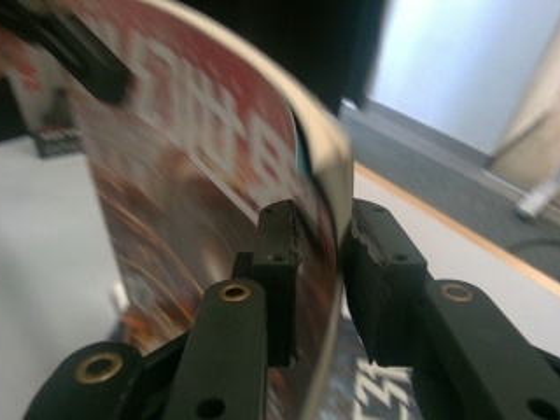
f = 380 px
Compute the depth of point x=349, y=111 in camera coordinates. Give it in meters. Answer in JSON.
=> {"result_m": 2.146}
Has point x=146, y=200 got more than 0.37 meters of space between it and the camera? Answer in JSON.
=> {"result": false}
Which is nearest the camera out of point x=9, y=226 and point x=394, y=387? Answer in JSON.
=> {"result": "point x=394, y=387"}
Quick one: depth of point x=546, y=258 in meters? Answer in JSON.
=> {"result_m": 1.397}
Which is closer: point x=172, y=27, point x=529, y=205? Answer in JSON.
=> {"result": "point x=172, y=27"}
